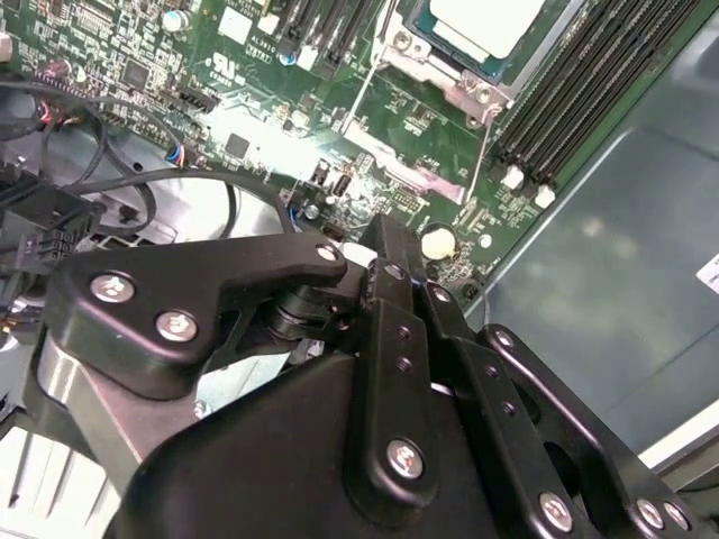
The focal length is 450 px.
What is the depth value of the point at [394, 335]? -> 94 millimeters
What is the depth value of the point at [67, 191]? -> 210 millimeters
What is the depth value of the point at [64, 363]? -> 70 millimeters
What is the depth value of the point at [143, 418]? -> 67 millimeters
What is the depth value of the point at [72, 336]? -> 68 millimeters
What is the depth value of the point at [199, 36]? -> 213 millimeters
